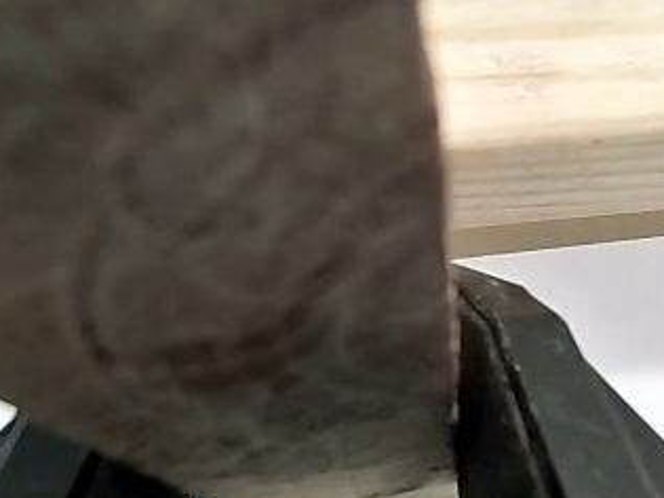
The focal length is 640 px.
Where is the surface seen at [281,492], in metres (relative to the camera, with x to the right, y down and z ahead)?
(-0.006, 0.030, 0.079)

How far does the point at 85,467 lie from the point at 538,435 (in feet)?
0.138

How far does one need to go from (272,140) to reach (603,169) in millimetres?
79

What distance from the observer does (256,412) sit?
0.060m

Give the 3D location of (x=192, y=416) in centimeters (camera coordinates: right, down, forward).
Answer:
(-1.3, 1.6, 5.9)

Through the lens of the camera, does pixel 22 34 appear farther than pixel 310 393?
No

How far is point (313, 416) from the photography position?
6.2 centimetres

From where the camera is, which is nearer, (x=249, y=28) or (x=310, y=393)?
(x=249, y=28)

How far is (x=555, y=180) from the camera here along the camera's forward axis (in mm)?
107

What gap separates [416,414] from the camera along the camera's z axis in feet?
0.228

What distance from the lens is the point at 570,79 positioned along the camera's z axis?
109 mm

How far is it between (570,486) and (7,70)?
5.4 cm

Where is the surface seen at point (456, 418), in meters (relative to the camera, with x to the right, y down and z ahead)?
(0.015, 0.020, 0.076)

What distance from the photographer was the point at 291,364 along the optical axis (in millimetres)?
57

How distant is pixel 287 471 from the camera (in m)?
0.072

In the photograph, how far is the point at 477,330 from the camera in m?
0.070

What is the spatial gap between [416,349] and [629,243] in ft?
0.239

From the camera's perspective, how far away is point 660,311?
0.113m

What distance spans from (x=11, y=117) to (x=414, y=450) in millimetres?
60
